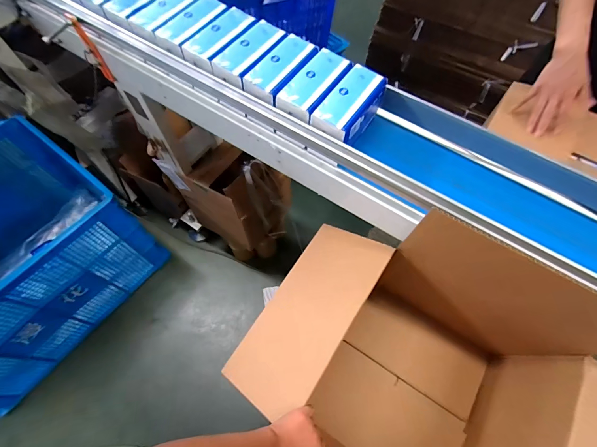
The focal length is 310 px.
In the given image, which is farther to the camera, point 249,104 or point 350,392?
point 350,392

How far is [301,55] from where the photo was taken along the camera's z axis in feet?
1.707

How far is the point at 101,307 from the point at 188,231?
1.466ft

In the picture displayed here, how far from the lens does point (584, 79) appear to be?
63.6cm

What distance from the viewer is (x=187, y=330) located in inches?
49.80

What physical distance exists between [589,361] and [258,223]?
33.14 inches

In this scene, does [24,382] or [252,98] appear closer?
[252,98]

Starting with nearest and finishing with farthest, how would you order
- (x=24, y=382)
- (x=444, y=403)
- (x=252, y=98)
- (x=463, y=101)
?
(x=252, y=98), (x=444, y=403), (x=24, y=382), (x=463, y=101)

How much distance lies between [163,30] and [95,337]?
1.186 metres

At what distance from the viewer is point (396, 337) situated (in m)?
0.754

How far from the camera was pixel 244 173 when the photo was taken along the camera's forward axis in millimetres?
883

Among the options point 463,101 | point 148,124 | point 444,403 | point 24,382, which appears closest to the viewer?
point 444,403

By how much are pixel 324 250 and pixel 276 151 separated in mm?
220

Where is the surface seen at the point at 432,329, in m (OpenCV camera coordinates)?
(0.318, 0.252, 0.738)

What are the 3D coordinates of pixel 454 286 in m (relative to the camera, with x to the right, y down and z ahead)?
(0.295, 0.120, 0.589)

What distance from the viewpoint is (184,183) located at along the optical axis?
906mm

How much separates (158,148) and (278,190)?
0.381 m

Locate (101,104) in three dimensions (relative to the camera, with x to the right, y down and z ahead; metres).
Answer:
(-0.794, -0.480, 1.249)

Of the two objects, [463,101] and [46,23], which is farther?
[463,101]

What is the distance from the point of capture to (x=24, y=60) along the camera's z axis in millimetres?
789

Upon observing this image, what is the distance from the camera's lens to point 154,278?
1.327m

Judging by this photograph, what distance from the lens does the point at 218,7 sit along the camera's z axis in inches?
22.37

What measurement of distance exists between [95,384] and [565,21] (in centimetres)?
174.8
